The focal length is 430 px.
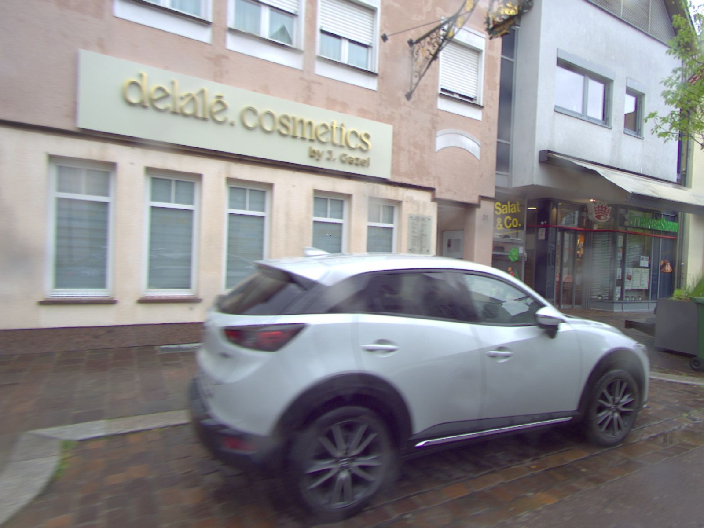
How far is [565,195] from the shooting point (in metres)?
11.6

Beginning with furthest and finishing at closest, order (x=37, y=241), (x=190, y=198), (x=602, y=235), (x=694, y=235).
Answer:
(x=694, y=235)
(x=602, y=235)
(x=190, y=198)
(x=37, y=241)

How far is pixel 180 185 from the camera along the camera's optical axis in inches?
275

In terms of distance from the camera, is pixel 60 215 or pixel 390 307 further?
pixel 60 215

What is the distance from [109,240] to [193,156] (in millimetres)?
1675

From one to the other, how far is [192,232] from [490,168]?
21.4 feet

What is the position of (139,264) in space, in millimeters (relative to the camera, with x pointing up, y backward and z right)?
(-11, -6659, -3126)

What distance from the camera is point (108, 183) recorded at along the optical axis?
6.47m

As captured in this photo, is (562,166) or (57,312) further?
(562,166)

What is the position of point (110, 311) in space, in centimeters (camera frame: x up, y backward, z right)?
(-65, -641, -340)

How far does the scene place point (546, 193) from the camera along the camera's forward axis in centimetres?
1147

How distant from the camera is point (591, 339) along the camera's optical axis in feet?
11.4

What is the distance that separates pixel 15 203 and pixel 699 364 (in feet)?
31.5

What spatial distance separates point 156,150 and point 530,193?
368 inches

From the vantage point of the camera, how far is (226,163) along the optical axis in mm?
7025

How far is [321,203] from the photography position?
8.06m

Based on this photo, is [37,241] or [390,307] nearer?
[390,307]

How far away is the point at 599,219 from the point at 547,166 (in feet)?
12.1

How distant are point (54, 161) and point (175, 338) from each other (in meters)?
2.84

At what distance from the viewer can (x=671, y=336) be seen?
701 centimetres

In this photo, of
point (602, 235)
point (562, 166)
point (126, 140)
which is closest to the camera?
point (126, 140)

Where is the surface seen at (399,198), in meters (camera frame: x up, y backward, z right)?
(1.27, -8.67, 0.97)

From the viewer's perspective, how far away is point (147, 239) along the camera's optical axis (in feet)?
22.2
